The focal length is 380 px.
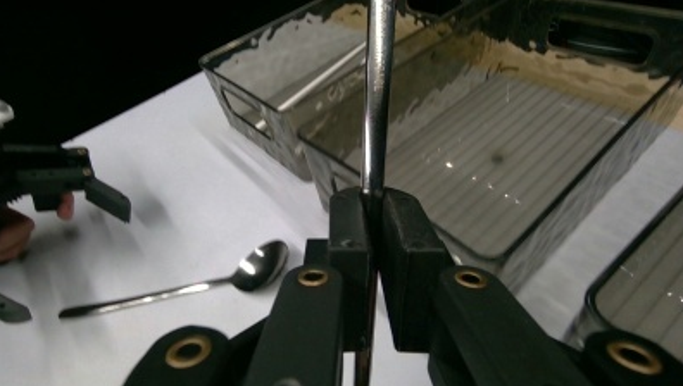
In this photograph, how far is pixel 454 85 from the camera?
34.9 cm

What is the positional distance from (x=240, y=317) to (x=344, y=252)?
20.3 cm

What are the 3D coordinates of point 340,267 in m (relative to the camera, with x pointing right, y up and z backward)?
(0.000, -0.015, -0.074)

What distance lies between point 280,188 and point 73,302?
185 mm

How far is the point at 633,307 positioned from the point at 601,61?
0.706 feet

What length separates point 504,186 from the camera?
28.4 cm

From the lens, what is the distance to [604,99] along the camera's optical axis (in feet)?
1.07

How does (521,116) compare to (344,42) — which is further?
(344,42)

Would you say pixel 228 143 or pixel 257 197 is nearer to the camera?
pixel 257 197

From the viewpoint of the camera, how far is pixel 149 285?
0.28 m

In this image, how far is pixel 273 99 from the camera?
0.43m

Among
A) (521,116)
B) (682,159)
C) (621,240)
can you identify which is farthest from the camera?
(521,116)

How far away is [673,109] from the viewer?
0.886 ft

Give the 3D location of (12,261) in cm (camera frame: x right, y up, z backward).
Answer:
(-29.6, -6.1, -32.9)

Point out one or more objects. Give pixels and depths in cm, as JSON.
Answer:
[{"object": "chopstick", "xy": [378, 76], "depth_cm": 9.4}]

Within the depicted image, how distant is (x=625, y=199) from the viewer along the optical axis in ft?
0.85

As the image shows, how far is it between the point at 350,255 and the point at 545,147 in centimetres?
28.7

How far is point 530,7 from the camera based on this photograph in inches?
13.43
